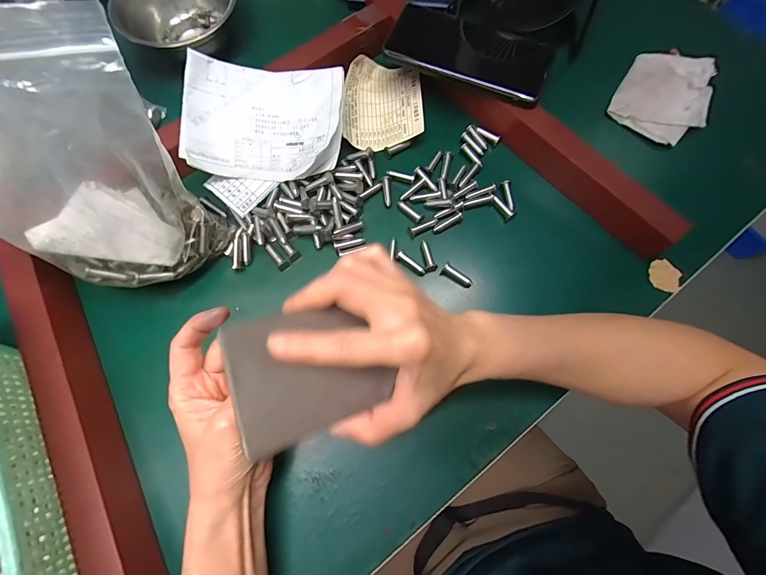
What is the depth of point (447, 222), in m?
0.32
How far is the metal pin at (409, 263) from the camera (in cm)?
31.1
